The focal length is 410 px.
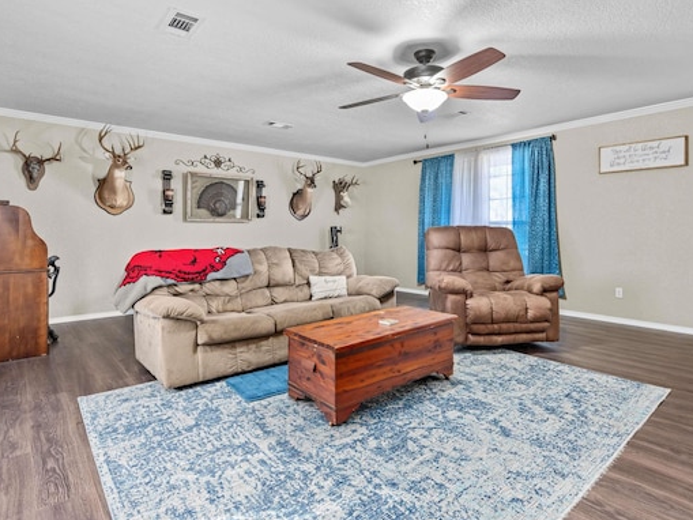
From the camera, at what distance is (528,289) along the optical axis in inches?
154

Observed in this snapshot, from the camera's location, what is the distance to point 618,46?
9.61ft

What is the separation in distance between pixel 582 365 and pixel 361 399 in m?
2.01

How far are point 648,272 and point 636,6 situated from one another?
311cm

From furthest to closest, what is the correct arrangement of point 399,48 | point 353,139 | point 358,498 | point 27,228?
1. point 353,139
2. point 27,228
3. point 399,48
4. point 358,498

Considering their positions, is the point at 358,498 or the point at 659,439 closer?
the point at 358,498

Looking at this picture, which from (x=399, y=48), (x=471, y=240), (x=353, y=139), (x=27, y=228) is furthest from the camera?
(x=353, y=139)

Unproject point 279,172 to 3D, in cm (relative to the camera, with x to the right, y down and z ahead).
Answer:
(-109, -144, 673)

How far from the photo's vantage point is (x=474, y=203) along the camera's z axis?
19.7 feet

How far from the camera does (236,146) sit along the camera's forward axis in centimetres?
618

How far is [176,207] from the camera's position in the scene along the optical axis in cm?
570

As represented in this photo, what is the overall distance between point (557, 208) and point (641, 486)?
160 inches

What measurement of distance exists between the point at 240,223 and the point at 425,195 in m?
2.97

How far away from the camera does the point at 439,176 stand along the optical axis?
6.49 metres

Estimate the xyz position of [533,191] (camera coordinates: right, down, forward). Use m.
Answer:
(2.43, -0.90, 5.33)

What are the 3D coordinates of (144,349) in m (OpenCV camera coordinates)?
(-1.53, 0.68, 3.15)

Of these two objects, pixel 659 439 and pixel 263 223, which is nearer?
pixel 659 439

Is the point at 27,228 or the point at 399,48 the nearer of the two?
the point at 399,48

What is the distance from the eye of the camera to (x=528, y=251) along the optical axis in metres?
5.37

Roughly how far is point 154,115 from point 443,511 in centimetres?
475

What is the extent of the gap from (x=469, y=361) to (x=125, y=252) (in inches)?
173

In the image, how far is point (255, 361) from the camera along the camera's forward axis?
3169 millimetres

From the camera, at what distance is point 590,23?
8.58ft
